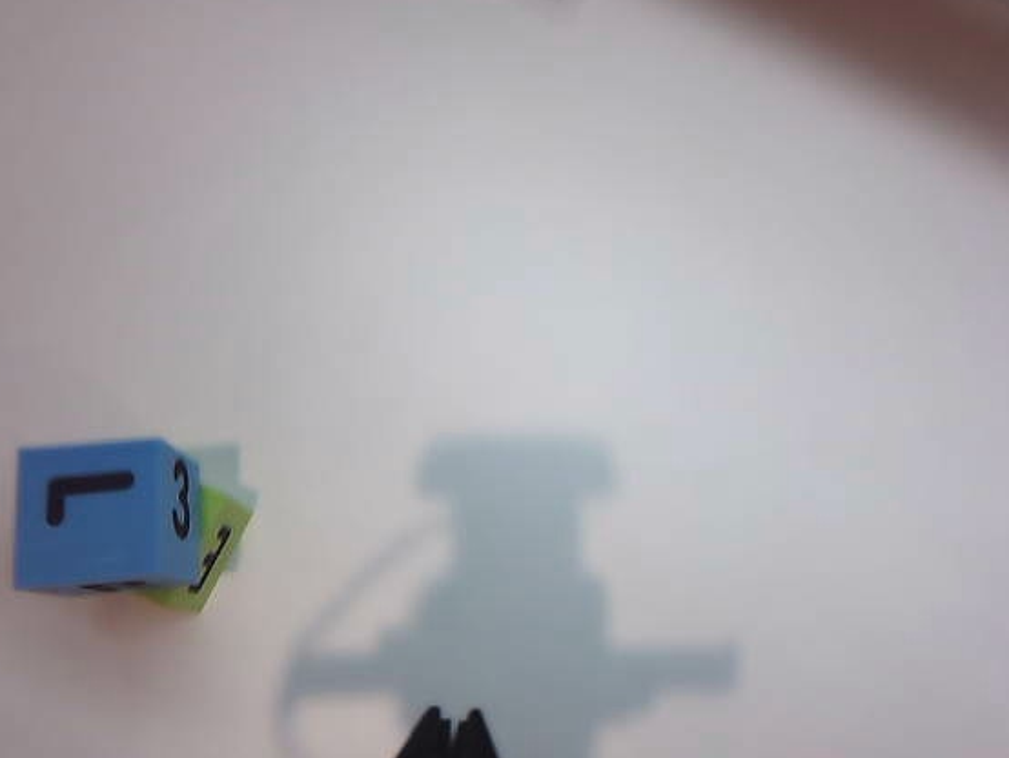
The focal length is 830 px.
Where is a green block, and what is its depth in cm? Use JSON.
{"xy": [223, 516], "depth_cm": 37.6}
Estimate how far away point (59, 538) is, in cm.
29.6
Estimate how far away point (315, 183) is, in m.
0.434
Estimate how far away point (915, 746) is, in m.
0.403
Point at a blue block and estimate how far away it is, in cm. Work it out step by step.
Pixel: (110, 509)
Opposite edges: (107, 443), (107, 589)
Size in pixels = 589 - 443 = 146 px
Real size ≈ 5.2 cm
Depth = focal length · real size / size in pixels = 830 · 5.2 / 146 = 29.6 cm
